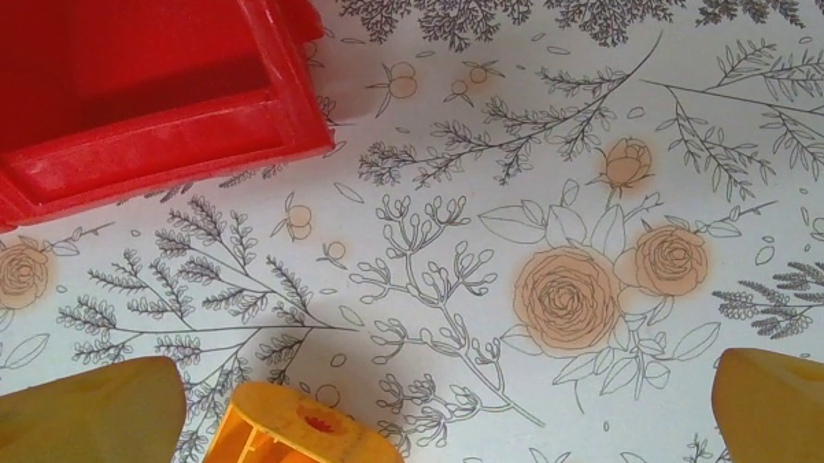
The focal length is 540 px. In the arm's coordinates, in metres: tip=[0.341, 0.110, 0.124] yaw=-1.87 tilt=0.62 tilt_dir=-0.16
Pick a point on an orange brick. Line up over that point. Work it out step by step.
Orange brick: pixel (294, 452)
Going straight down, the gripper lands at: (476, 324)
Offset right in the picture ≈ -0.057 m
Offset up in the picture ≈ -0.036 m
Picture right, in the arm's axes = (cos(yaw), sin(yaw)) = (cos(-1.87), sin(-1.87)) = (-0.295, -0.956)
Picture up, in the arm's axes = (-sin(yaw), cos(yaw)) = (0.956, -0.295)
Move = offset right · picture right + offset up · picture up = -0.057 · (-0.295, -0.956) + (-0.036) · (0.956, -0.295) = (-0.018, 0.065) m
New position = tip + move = (0.341, 0.110) + (-0.018, 0.065) = (0.323, 0.175) m
Length of the move = √((-0.018)² + 0.065²) = 0.067 m
Lined up before moving (within 0.02 m)? 0.067 ≥ 0.02, so no
